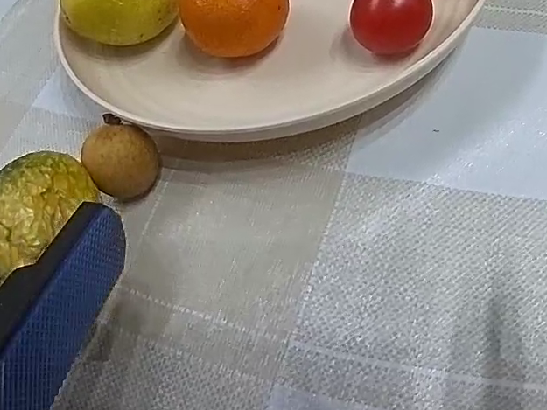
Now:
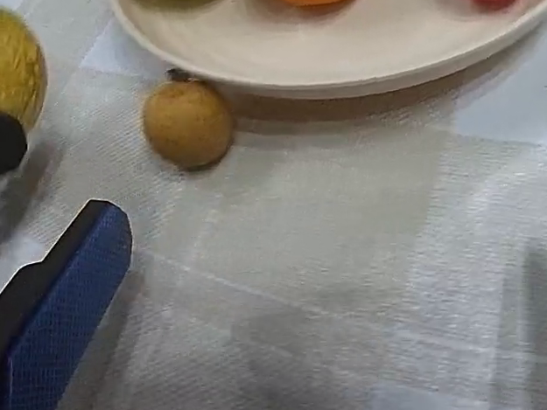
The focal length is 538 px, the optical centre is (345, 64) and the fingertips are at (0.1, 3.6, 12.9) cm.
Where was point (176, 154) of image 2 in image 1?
[110, 188]
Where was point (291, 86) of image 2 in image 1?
[206, 131]
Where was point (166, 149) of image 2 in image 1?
[102, 183]
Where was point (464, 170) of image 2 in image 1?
[354, 204]
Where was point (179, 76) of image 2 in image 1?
[113, 120]
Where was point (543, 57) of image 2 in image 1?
[435, 103]
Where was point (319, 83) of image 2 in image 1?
[230, 128]
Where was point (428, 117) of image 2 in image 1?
[326, 158]
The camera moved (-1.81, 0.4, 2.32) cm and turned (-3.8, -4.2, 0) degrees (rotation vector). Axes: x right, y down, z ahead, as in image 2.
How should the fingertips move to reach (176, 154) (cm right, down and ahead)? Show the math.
In image 1: (110, 188)
Lens distortion: too large to triangulate
Estimated depth ≈ 15.1 cm
Right of the camera ≈ -5.0 cm
Down from the camera ≈ 2.7 cm
Offset = (right, down, depth) − fingertips = (-5.0, 2.7, 15.1) − (0.1, 3.6, 12.9) = (-5.1, -0.9, 2.2) cm
Is that point where the fingertips would close? no
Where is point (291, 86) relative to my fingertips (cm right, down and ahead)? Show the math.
In image 1: (206, 131)
Lens distortion: too large to triangulate
Estimated depth ≈ 14.1 cm
Right of the camera = (x − centre x) × depth / focal length = (291 − 345) × 14.1 / 538 = -1.4 cm
Down from the camera = (y − centre y) × depth / focal length = (86 − 64) × 14.1 / 538 = 0.6 cm
Offset = (right, down, depth) − fingertips = (-1.4, 0.6, 14.1) − (0.1, 3.6, 12.9) = (-1.5, -3.0, 1.2) cm
Is that point where the fingertips would close? no
